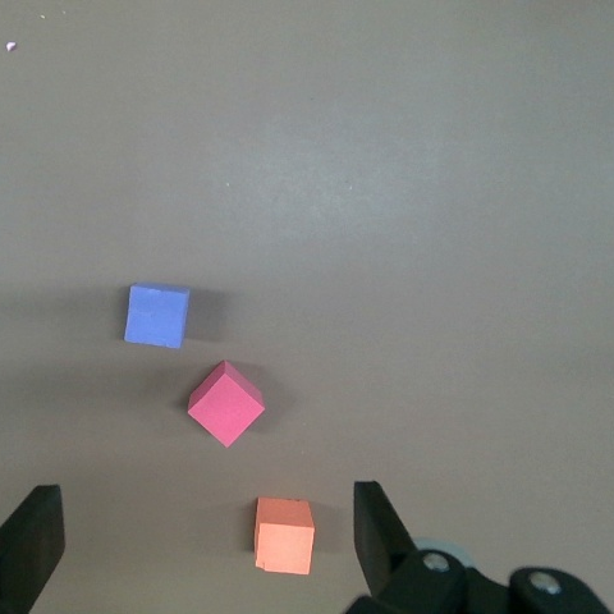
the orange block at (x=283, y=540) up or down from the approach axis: Down.
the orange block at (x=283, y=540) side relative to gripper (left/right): Right.
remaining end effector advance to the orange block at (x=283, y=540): 36.3 cm.
